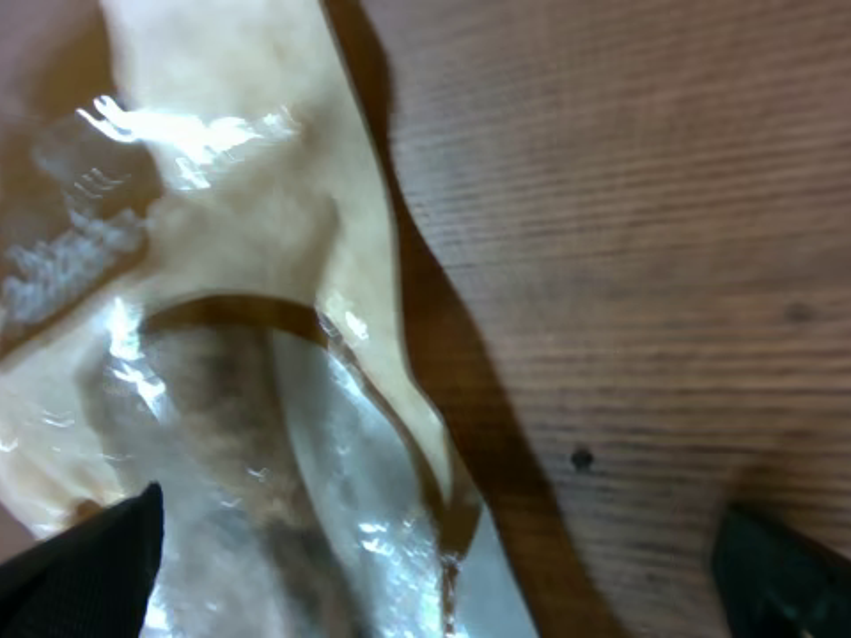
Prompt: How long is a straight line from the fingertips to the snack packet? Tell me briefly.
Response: approx 9.9 centimeters

